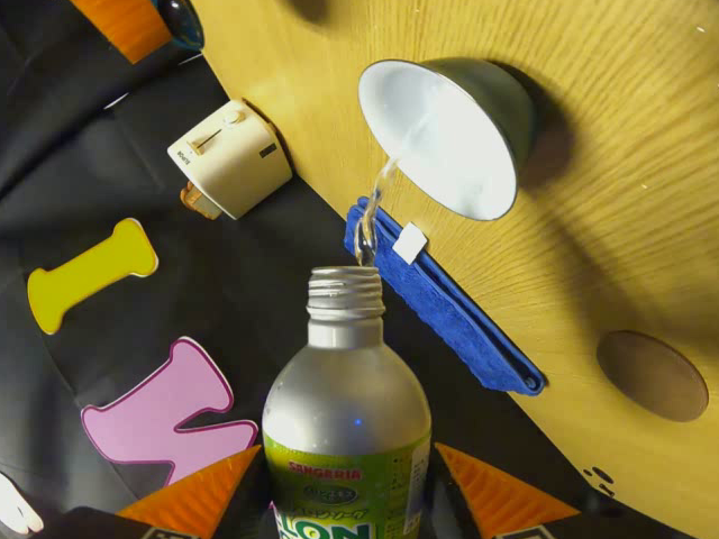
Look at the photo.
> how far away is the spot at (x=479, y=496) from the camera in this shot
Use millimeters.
Approximately 82 mm
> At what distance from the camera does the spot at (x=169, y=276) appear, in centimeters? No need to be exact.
Approximately 47 cm
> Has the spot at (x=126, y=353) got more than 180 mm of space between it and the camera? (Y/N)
Y
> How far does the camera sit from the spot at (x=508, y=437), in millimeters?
Approximately 406 mm
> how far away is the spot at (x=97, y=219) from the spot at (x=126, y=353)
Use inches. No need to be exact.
Approximately 11 in
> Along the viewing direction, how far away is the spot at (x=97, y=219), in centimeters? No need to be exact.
Approximately 51 cm
